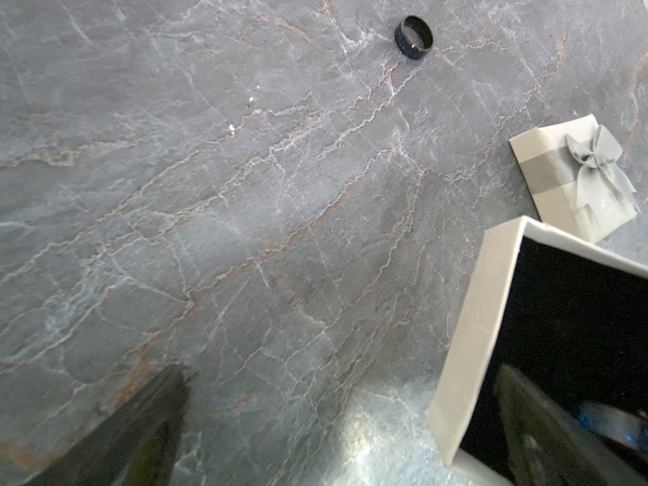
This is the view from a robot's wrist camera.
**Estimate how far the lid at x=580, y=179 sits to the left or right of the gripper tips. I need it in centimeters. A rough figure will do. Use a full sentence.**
Laterally, the lid at x=580, y=179 lies away from the gripper tips by 14cm right.

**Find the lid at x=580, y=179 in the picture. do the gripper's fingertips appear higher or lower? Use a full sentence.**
The gripper's fingertips are lower in the picture.

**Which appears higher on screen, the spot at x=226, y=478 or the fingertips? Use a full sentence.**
The fingertips are higher in the photo.

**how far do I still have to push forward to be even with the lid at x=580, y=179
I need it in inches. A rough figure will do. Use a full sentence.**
Depth-wise, along the approach, the lid at x=580, y=179 lies in front of the fingers by 4in.

